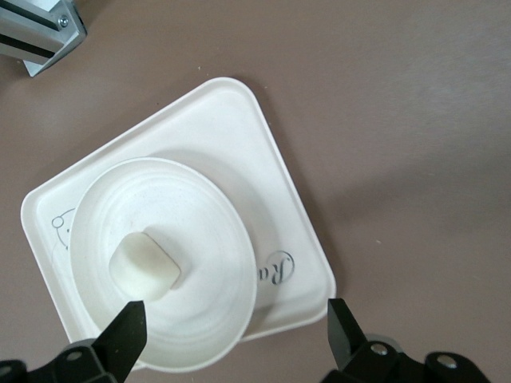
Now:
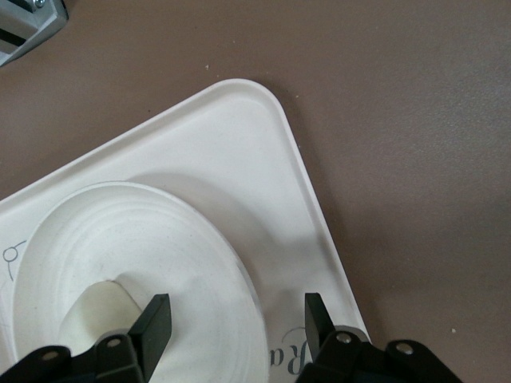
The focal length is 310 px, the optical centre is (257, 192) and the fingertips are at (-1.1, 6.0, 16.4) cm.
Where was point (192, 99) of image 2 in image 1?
[190, 93]
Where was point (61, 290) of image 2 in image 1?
[102, 244]
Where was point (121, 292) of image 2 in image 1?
[149, 240]
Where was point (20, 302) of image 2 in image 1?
[74, 254]
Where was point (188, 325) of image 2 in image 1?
[200, 258]
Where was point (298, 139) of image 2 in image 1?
[268, 118]
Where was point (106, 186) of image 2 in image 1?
[132, 161]
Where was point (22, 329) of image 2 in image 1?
[78, 273]
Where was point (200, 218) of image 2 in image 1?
[204, 180]
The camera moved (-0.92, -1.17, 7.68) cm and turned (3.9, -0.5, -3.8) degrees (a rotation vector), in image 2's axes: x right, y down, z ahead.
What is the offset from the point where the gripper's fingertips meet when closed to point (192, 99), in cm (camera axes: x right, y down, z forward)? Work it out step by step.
In image 1: (190, 93)
Lens distortion: small
With the camera's turn undone = (190, 93) rotated by (-3.9, 0.5, 3.8) degrees = (200, 112)
Shift in y = 112 − 99 = 13 px
Pixels from centre = 112 − 192 = -80 px
Depth = (focal length × move down − pixels from centre × move ahead) ÷ shift = (310 × (-1.17) − (-80) × 7.68) ÷ 13 = (-362.7 − (-614.4)) ÷ 13 = 251.7 ÷ 13 = 19.4 cm
Right of the camera = (x − centre x) × depth ÷ focal length = (192 − 257) × 19.4 ÷ 310 = -4.1 cm
Down from the camera = (y − centre y) × depth ÷ focal length = (99 − 192) × 19.4 ÷ 310 = -5.8 cm
From the fingertips = (right, down, depth) − fingertips = (-4.1, -5.8, 19.4) − (-1.1, 6.0, 16.4) = (-3.0, -11.8, 3.0) cm
Would the fingertips close on that exact spot? no
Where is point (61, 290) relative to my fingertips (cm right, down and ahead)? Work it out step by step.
In image 1: (102, 244)
Lens distortion: small
With the camera's turn undone = (102, 244) rotated by (-3.9, 0.5, 3.8) degrees = (100, 255)
Shift in x = 100 − 61 = 39 px
Pixels from centre = 100 − 257 = -157 px
Depth = (focal length × move right − pixels from centre × move ahead) ÷ shift = (310 × (-0.92) − (-157) × 7.68) ÷ 39 = (-285.2 − (-1205.76)) ÷ 39 = 920.56 ÷ 39 = 23.6 cm
Right of the camera ≈ -15.1 cm
Down from the camera ≈ 7.6 cm
From the fingertips = (right, down, depth) − fingertips = (-15.1, 7.6, 23.6) − (-1.1, 6.0, 16.4) = (-14.0, 1.6, 7.2) cm
Would the fingertips close on that exact spot? no
